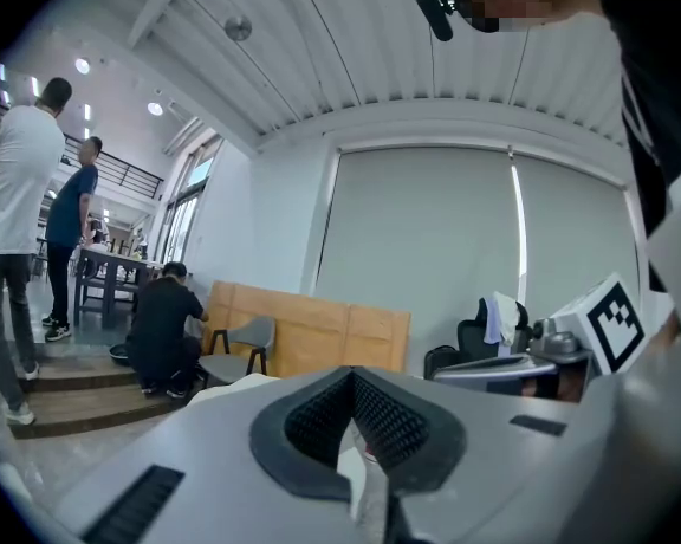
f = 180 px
If I'm looking through this camera, how far away is point (219, 147)?
Options: 2295 cm | 672 cm | 1242 cm | 364 cm
364 cm

How far away does point (402, 240) sit from the point where this was shot?
Options: 266 cm | 139 cm | 73 cm | 38 cm
139 cm

Point (194, 246): less than 400 cm from camera?
Options: No | Yes
Yes

Point (219, 199) or point (412, 355), which one's closer?
Options: point (219, 199) | point (412, 355)
point (412, 355)

How far into the scene is point (389, 131), counting from the camera?
Options: 292 cm | 144 cm | 590 cm | 71 cm
144 cm

Camera-to-point (423, 195) range?
Options: 72 cm | 138 cm
138 cm

Point (389, 131) from point (402, 240), distance?
Options: 111 cm | 70 cm
111 cm

